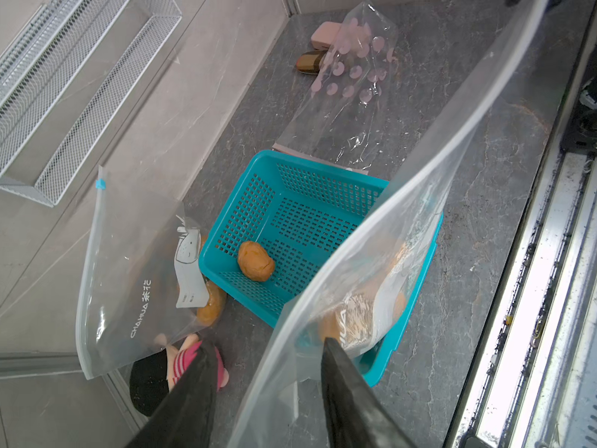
Input: does the gripper need to shift left to line up with the white label at pixel (193, 296)
(yes/no)
Output: Yes.
Input: How far ahead of the fingertips is the white label at pixel (193, 296), measured along the gripper's pointing direction (mm)?
Output: Something like 257 millimeters.
